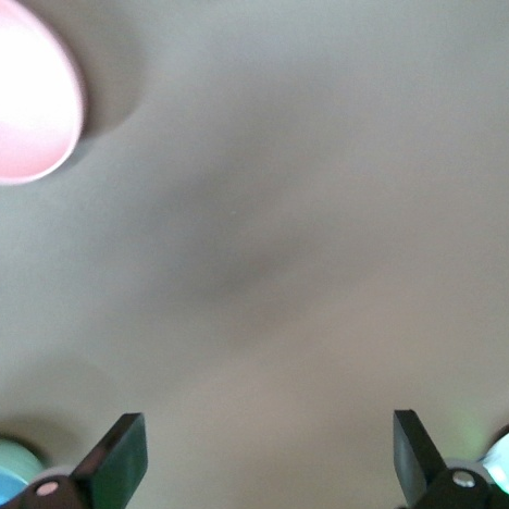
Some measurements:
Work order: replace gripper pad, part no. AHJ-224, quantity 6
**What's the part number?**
The part number is AHJ-224.

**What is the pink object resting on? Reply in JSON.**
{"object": "pink rounded object", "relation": "on", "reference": "grey surface"}

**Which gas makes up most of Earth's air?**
Nitrogen makes up most of Earth's air.

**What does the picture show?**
Two dark gripper fingers reach over a plain grey surface, with a rounded pink object and parts of teal objects at the edges.

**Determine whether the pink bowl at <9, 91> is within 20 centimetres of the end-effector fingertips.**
no

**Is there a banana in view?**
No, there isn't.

